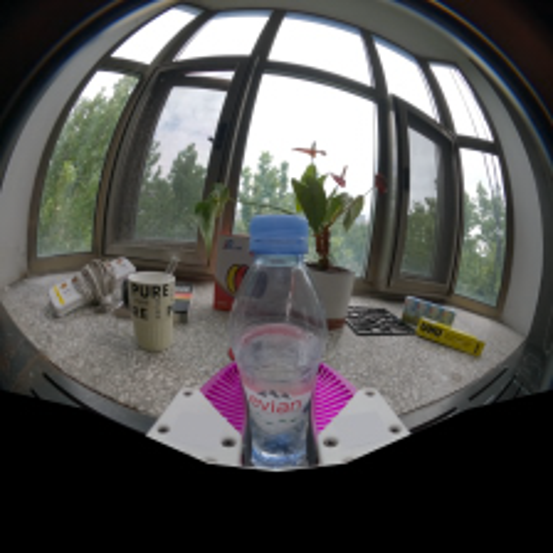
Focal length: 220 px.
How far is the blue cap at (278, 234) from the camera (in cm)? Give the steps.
Real size ≈ 1.7 cm
Edge pixels: (278, 216), (278, 253)
Apparent size = 253 − 216 = 37 px
Depth = focal length × real size / apparent size = 220 × 1.7 / 37 = 10.1 cm
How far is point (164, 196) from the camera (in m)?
0.803
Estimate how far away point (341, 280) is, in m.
0.524
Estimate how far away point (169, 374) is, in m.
0.280
